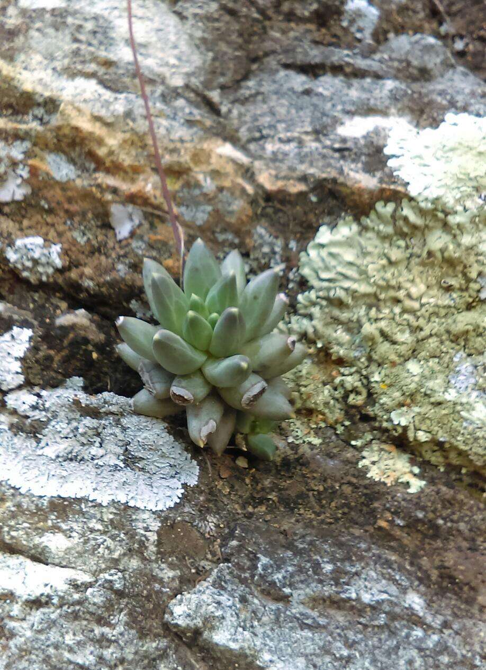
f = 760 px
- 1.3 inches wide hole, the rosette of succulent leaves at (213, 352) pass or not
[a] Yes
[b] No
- [b]
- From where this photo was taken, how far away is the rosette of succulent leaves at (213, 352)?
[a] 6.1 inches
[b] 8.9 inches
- [b]
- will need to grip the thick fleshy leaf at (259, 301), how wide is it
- 0.4 inches
